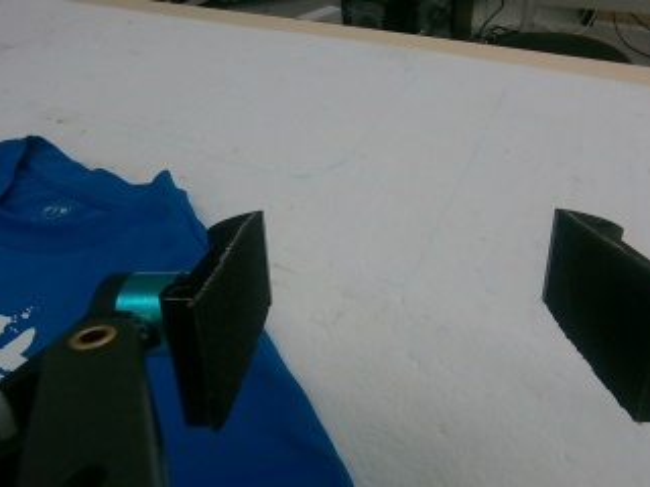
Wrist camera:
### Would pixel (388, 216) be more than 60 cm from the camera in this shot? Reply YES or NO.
NO

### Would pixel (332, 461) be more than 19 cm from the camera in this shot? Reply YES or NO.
NO

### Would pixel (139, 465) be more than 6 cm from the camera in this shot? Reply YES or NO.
NO

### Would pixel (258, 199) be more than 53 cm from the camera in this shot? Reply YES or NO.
NO

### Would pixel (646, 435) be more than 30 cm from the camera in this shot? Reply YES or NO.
NO

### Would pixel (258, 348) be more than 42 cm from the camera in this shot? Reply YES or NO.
NO

